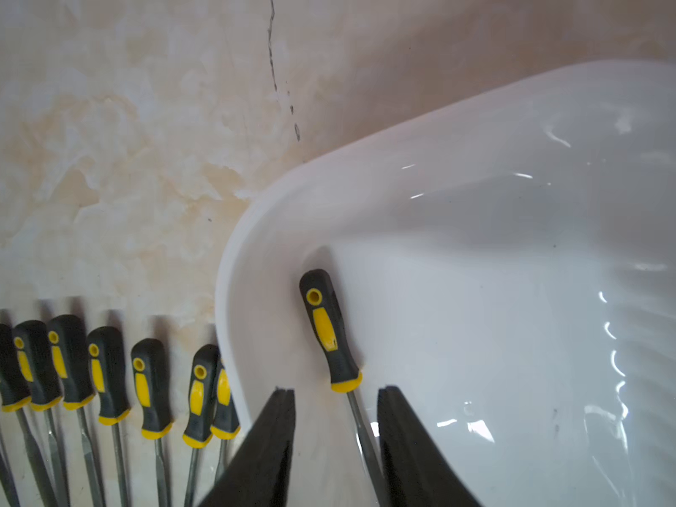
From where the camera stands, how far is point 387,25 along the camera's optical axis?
0.476ft

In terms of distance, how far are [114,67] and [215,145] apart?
8.8 cm

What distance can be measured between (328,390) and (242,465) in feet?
0.344

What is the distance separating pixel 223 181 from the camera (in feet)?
0.556

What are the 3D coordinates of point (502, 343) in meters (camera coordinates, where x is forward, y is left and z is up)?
(0.145, -0.081, -0.042)

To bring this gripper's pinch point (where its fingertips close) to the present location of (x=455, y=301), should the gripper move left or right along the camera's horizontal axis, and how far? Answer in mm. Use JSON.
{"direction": "right", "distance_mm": 62}

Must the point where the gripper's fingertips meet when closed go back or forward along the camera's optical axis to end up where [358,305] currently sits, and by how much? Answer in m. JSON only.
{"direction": "forward", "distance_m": 0.062}

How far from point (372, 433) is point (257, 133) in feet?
0.565

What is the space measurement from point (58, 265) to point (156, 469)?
15.3 centimetres

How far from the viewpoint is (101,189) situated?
0.187 m

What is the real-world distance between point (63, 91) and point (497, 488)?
1.147 ft

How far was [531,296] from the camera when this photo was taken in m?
0.140

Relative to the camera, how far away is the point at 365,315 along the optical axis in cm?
15.7

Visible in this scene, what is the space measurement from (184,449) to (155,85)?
22.4 centimetres

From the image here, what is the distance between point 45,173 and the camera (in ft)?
0.641

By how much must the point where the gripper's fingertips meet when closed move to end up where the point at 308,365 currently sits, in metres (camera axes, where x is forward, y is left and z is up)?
(0.068, 0.015, -0.010)

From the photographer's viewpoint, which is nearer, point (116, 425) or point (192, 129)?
point (192, 129)

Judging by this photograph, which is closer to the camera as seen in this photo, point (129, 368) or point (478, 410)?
point (478, 410)

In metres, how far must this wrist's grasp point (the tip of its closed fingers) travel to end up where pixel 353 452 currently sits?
0.091

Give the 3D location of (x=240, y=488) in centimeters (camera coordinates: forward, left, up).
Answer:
(6.0, 2.1, -4.6)

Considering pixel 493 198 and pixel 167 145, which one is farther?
pixel 167 145

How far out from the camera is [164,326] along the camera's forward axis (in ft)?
0.611

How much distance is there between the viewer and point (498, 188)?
13.9 cm

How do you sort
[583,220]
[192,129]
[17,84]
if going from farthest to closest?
[17,84] → [192,129] → [583,220]

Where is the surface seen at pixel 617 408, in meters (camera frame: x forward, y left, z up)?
(0.137, -0.130, -0.067)

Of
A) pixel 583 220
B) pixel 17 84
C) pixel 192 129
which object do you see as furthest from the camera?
pixel 17 84

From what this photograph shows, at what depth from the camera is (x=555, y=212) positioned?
0.135 metres
